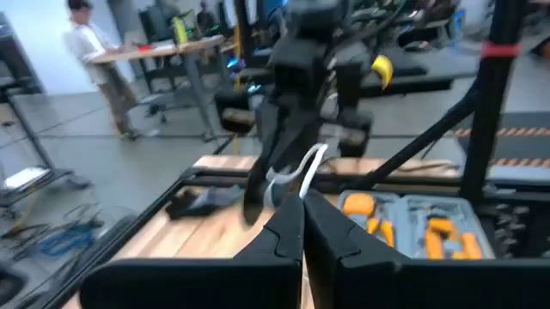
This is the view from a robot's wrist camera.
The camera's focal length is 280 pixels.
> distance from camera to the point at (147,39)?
3.17m
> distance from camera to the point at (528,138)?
2.05m
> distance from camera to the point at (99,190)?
2.26m
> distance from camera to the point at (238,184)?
0.76m
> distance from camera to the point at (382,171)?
0.61m
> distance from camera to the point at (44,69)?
4.34m
